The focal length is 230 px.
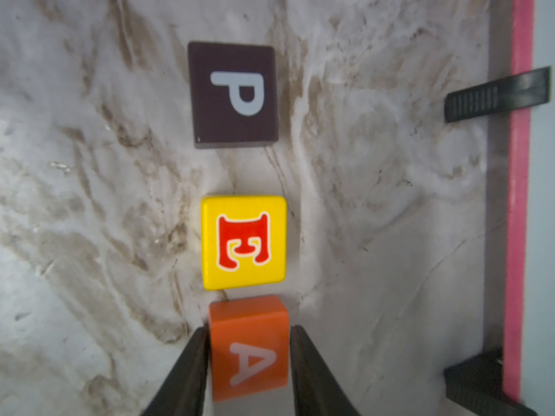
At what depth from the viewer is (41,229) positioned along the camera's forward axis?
0.071 m

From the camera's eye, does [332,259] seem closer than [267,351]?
No

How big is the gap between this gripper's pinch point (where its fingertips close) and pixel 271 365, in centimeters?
1.1

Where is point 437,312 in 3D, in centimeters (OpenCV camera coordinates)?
(8.6, 5.4, 14.0)

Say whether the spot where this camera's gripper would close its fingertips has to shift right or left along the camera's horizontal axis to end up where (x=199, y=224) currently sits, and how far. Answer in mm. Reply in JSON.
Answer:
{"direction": "left", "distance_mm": 21}

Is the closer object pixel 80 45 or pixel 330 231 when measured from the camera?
pixel 80 45

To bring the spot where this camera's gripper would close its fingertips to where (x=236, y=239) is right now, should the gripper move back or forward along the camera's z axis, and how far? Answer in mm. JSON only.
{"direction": "back", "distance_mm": 18}

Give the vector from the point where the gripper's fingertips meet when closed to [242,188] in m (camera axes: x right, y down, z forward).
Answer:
(-0.004, -0.058, 0.001)

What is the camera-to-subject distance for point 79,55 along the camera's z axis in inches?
2.80

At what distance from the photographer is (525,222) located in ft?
0.388

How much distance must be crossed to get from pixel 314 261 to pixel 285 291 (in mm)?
18

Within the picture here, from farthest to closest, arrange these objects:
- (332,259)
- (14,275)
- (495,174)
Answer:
1. (495,174)
2. (332,259)
3. (14,275)

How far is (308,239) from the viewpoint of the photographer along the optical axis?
10.8 cm

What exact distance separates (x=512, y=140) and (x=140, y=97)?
157 millimetres

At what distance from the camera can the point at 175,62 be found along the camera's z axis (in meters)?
0.082

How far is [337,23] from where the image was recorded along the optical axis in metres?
0.104

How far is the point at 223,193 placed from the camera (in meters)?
0.093

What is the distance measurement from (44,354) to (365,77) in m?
0.165

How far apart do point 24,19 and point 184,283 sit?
0.322 feet

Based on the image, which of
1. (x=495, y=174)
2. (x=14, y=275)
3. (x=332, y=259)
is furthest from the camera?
(x=495, y=174)

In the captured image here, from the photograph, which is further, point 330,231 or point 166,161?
point 330,231

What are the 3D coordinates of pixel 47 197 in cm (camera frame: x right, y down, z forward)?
(-7.9, -0.3, 7.1)

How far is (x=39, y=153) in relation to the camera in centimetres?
6.9

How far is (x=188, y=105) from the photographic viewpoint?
0.085 metres

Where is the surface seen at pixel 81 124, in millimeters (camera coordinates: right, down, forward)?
(-68, -27, 73)

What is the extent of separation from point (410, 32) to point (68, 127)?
149 mm

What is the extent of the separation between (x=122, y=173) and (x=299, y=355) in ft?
0.286
